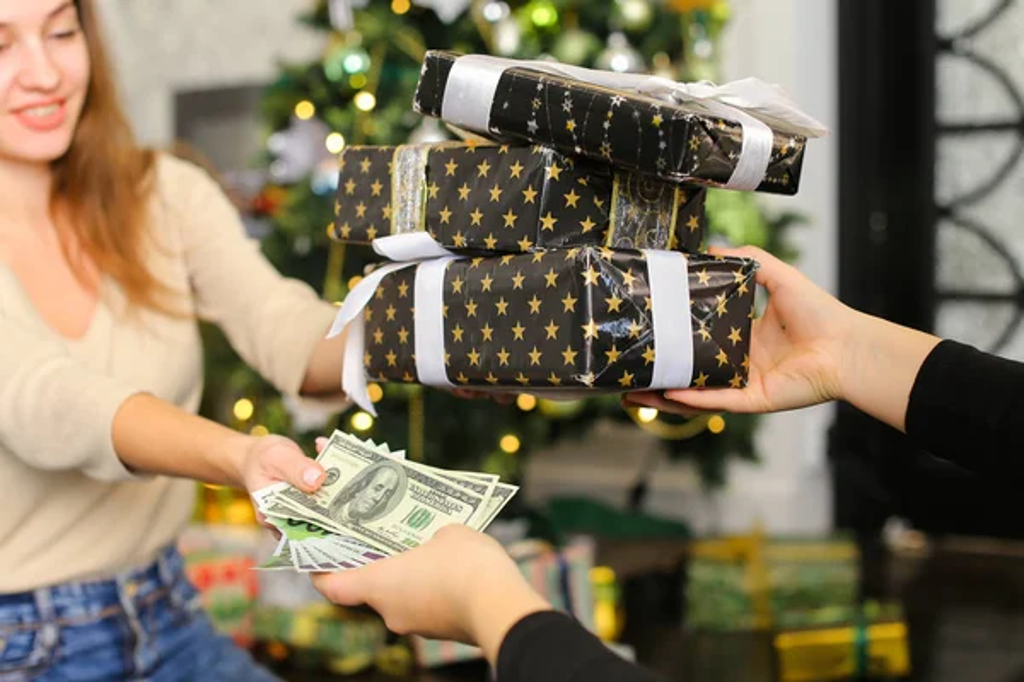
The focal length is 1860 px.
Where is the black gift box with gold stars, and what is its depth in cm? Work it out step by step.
Pixel: (615, 127)
Edge pixels: (420, 79), (799, 171)
Apparent size = √((799 − 420)² + (171 − 79)²) = 390 px
Real size ≈ 27.9 cm
Distance from the camera = focal length × real size / apparent size = 1860 × 27.9 / 390 = 133.1 cm
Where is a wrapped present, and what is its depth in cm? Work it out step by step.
Pixel: (550, 323)
Edge pixels: (331, 329), (751, 316)
Apparent size = √((751 − 331)² + (329 − 316)²) = 420 px
Real size ≈ 31.1 cm
Distance from the camera = focal length × real size / apparent size = 1860 × 31.1 / 420 = 137.7 cm
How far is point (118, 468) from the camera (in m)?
1.42
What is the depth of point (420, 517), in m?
1.36
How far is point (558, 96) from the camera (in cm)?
134.0
